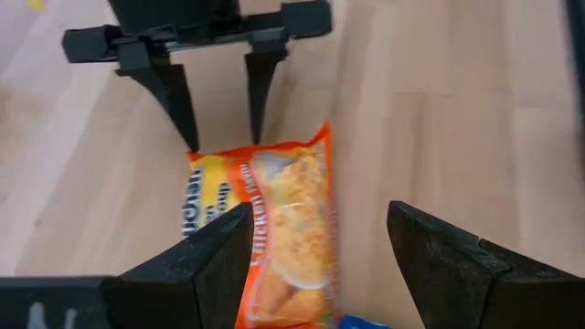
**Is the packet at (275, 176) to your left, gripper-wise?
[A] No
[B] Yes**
[B]

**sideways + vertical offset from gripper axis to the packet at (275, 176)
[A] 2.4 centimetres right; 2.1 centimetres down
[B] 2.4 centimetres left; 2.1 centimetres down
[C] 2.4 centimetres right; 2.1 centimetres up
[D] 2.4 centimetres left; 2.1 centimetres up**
[B]

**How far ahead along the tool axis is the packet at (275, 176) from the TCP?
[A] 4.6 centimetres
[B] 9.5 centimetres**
[B]

